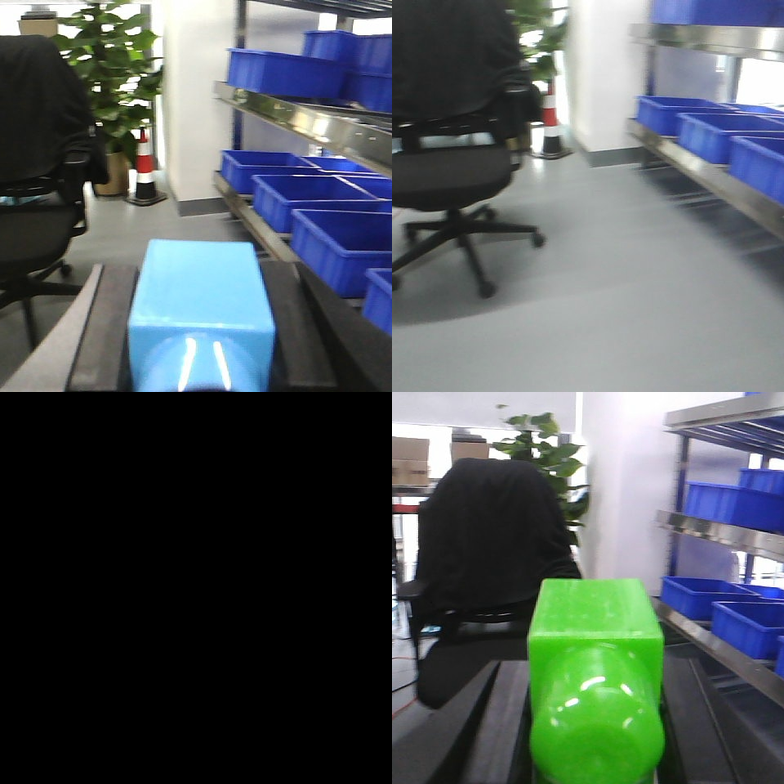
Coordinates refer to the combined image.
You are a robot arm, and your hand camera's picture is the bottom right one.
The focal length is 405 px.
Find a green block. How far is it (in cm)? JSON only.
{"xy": [596, 630], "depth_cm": 8.7}
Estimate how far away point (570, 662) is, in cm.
8.3
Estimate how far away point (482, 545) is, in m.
1.571
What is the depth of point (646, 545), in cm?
242.9
